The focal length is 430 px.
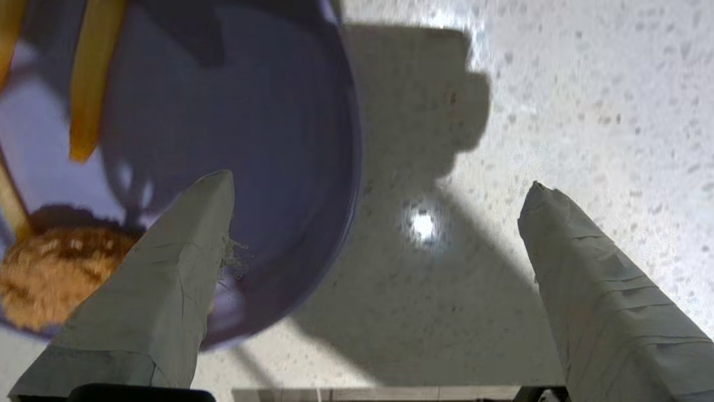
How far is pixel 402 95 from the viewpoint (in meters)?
0.161

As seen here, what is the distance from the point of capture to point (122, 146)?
0.539 ft

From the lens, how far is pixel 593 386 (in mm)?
87

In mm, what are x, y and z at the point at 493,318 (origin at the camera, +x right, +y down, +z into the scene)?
(68, 59, 215)

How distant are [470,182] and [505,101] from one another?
1.36 inches

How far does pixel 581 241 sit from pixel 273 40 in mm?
114

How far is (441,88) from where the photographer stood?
0.525 ft

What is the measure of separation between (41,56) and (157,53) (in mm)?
41

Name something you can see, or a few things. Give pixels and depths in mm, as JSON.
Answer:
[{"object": "plate", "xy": [255, 108], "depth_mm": 160}]

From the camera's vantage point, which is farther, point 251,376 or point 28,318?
point 251,376

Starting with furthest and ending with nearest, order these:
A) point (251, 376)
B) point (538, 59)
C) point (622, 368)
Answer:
point (251, 376) → point (538, 59) → point (622, 368)

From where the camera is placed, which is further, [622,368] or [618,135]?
[618,135]

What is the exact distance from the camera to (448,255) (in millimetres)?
196

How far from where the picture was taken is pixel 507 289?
0.206 metres

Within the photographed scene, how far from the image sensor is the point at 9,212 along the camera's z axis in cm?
16.8

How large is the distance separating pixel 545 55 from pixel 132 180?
16.3 centimetres

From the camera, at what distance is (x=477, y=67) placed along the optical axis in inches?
6.16

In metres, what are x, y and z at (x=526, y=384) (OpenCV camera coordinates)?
(0.094, 0.103, 0.240)
